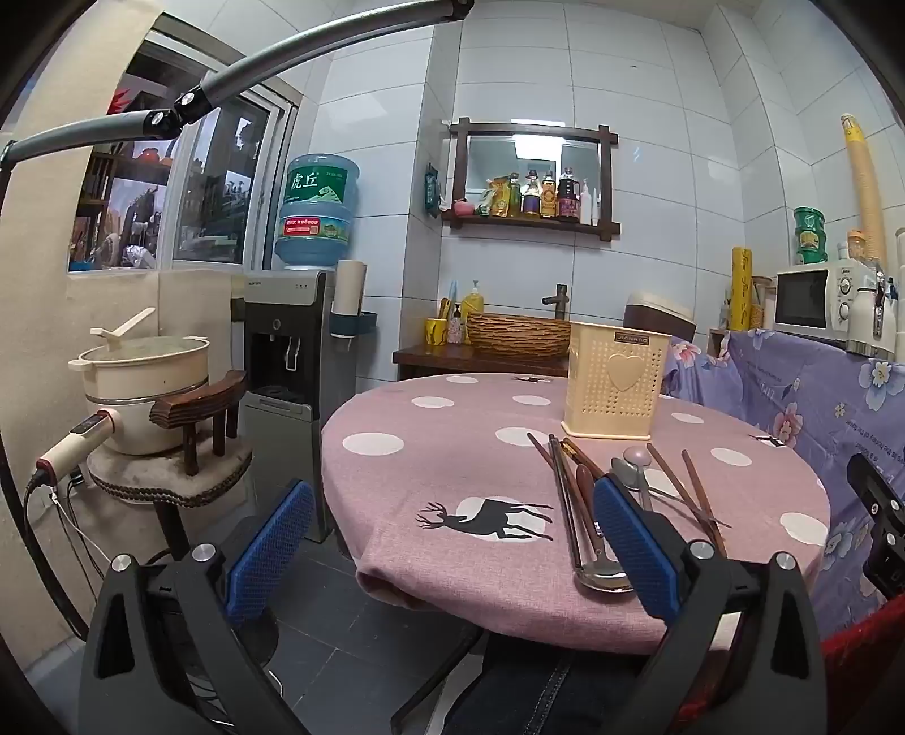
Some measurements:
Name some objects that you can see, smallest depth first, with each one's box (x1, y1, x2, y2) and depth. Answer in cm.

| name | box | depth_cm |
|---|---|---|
| metal spoon | [576, 465, 633, 593] | 17.5 |
| beige plastic utensil holder | [562, 322, 670, 440] | 43.4 |
| blue water bottle | [274, 154, 360, 268] | 95.5 |
| woven basin | [467, 313, 571, 359] | 107.9 |
| yellow cup | [425, 318, 447, 345] | 139.2 |
| yellow pump bottle | [460, 280, 484, 344] | 145.5 |

